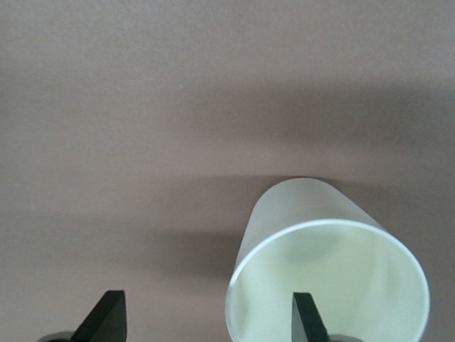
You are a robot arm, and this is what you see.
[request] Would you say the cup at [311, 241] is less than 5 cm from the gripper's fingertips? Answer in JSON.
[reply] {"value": false}
